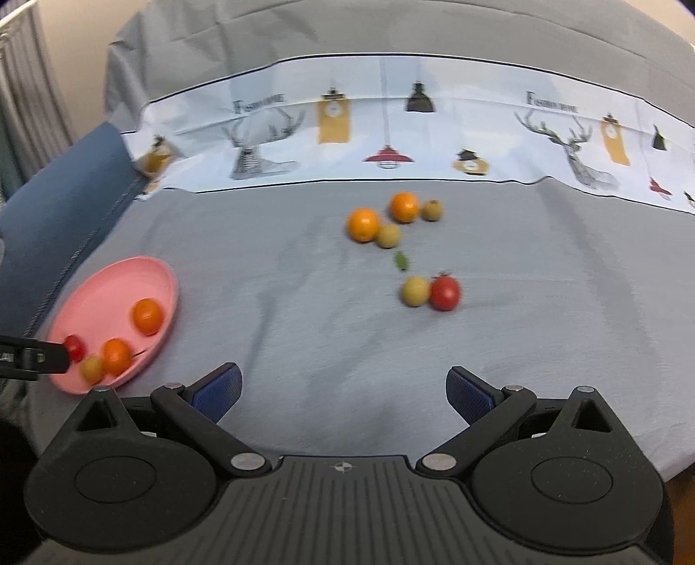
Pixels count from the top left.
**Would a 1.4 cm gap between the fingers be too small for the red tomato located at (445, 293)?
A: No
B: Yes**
B: Yes

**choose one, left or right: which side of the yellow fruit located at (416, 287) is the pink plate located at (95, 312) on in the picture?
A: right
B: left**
B: left

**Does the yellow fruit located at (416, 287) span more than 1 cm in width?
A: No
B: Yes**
B: Yes

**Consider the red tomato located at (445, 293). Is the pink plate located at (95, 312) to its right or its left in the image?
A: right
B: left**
B: left

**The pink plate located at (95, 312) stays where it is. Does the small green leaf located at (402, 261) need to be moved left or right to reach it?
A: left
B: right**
A: left

